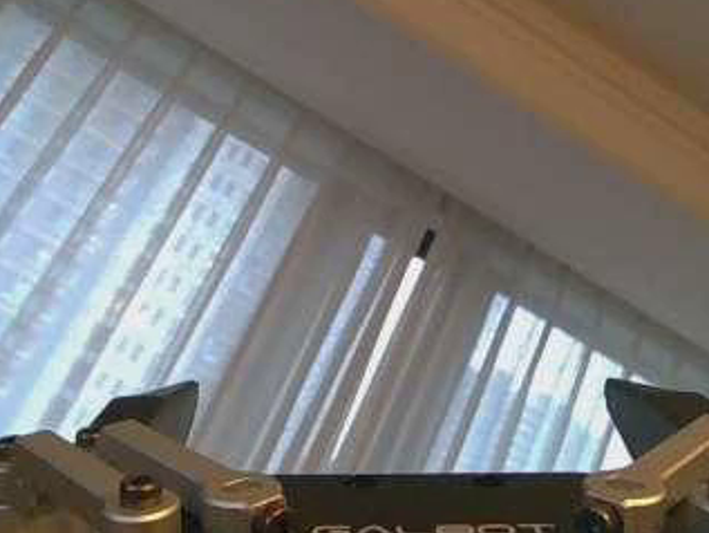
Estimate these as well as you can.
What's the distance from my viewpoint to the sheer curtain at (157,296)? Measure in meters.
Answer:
It's 2.592 meters away.
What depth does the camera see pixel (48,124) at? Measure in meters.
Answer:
Pixel (48,124) sits about 2.560 meters away.
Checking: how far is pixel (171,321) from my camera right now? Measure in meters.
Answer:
2.594 meters from the camera.
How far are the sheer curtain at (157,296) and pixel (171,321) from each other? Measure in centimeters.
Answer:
approx 8.2 centimeters
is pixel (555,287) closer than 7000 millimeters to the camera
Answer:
Yes.
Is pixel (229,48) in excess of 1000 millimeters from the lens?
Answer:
Yes.
